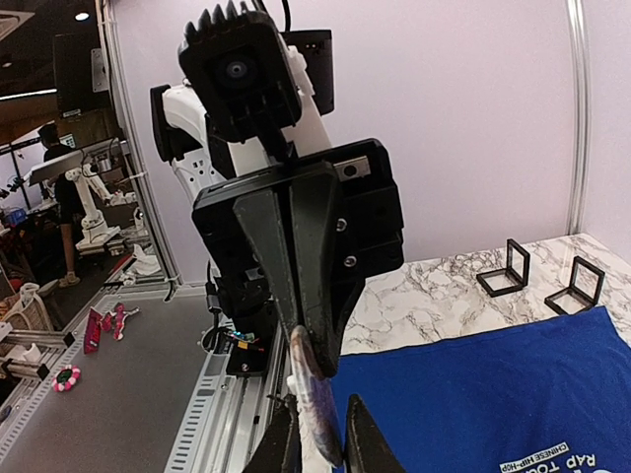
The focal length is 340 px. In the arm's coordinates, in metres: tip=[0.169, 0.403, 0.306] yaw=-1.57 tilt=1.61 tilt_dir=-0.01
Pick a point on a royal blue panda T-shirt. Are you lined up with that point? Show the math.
Royal blue panda T-shirt: at (530, 398)
Where the gripper would land if it went straight down: (320, 408)
Offset right in the picture ≈ 0.229 m
Offset up in the picture ≈ 0.161 m
Picture right, in the arm's axes = (cos(yaw), sin(yaw)) = (cos(-1.57), sin(-1.57)) = (0.001, -1.000)
Picture up, in the arm's axes = (-sin(yaw), cos(yaw)) = (1.000, 0.001)
Move = offset right * picture right + offset up * picture up = 0.229 * (0.001, -1.000) + 0.161 * (1.000, 0.001) = (0.161, -0.229) m
Goal = tip + move = (0.169, 0.403) + (0.161, -0.229) = (0.330, 0.174) m
Length of the move = sqrt(0.161^2 + (-0.229)^2) = 0.280 m
Lined up (within 0.02 m)? 0.280 >= 0.02, so no
